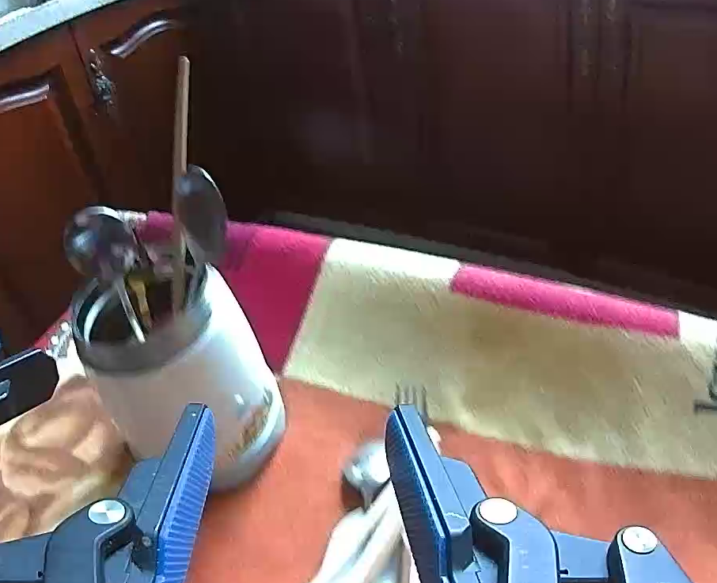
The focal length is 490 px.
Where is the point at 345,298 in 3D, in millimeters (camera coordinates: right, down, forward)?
(-9, 5, 346)

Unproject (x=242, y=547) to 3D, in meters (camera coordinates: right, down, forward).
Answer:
(-0.063, 0.149, 0.250)

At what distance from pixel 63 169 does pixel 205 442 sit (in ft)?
2.78

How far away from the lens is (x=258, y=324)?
360 millimetres

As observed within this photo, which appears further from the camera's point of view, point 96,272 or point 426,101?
point 426,101

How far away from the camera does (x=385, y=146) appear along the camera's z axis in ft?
3.46

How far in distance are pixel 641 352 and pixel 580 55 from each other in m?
0.68

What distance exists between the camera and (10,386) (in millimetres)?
122

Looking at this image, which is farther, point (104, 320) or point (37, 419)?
point (37, 419)

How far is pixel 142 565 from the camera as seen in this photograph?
66mm

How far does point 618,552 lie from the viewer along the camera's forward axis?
0.07 m

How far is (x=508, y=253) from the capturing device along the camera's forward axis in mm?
1097

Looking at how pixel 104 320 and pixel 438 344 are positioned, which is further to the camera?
pixel 438 344

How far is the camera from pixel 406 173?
1.08m

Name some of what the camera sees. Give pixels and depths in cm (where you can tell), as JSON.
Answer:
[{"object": "fork", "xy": [411, 395]}, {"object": "spoon", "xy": [364, 474], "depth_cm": 27.5}]

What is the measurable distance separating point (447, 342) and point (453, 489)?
231mm

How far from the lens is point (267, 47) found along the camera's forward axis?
0.99 m

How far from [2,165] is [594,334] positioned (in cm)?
84.0
